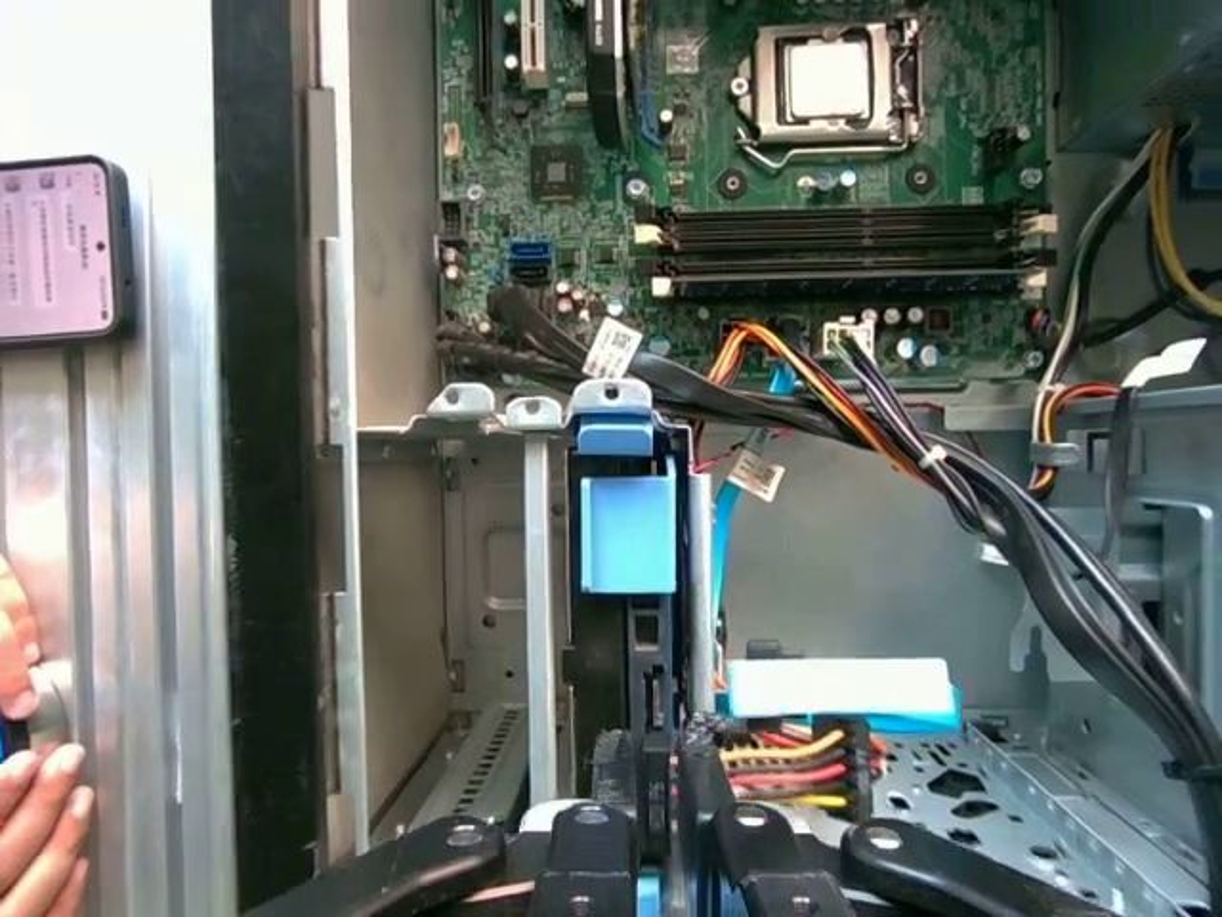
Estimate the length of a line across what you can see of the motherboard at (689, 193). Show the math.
Physical size ~ 24.4 cm
Opposite edges: (442, 193), (1047, 193)
Apparent size = 1047 - 442 = 605 px
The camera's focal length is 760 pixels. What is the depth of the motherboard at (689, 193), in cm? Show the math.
Distance = focal length * physical size / apparent size = 760 * 24.4 / 605 = 30.7 cm
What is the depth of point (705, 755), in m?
0.15
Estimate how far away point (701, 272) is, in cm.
29.7
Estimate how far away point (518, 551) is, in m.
0.33
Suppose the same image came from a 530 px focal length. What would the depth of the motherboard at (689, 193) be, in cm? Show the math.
Distance = focal length * physical size / apparent size = 530 * 24.4 / 605 = 21.4 cm
